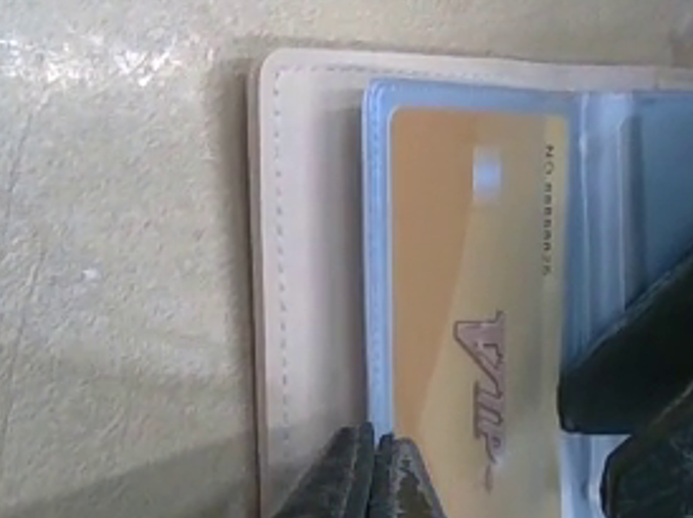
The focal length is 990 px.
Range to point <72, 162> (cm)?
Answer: I'd estimate 13.7 centimetres.
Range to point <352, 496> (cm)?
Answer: I'd estimate 11.4 centimetres.
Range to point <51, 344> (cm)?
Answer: I'd estimate 13.6 centimetres.
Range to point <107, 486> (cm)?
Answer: I'd estimate 14.1 centimetres.
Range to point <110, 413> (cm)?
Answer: I'd estimate 14.1 centimetres.
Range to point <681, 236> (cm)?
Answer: I'd estimate 20.8 centimetres.
